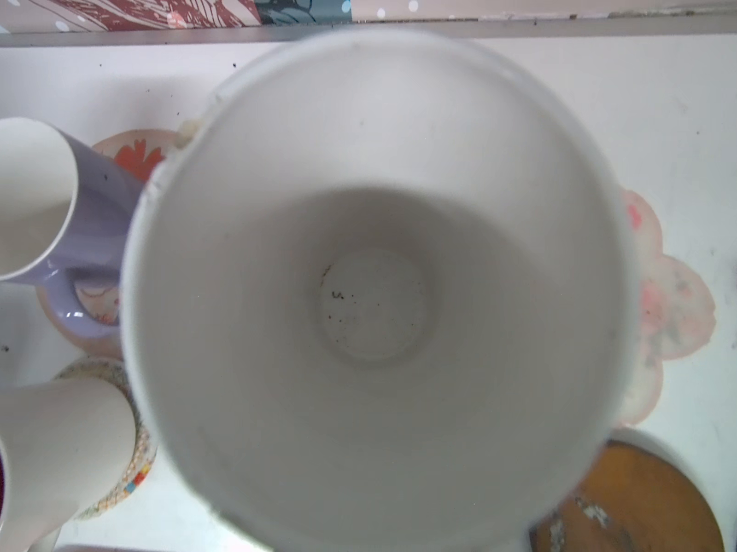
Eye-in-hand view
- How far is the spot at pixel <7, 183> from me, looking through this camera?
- 19.0 cm from the camera.
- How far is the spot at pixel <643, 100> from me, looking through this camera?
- 24.2 cm from the camera.
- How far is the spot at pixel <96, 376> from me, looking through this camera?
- 23.5 cm from the camera.
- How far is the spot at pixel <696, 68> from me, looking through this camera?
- 24.3 cm from the camera.
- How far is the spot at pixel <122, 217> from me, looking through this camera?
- 19.2 cm from the camera.
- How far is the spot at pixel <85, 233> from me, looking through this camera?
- 16.9 cm from the camera.
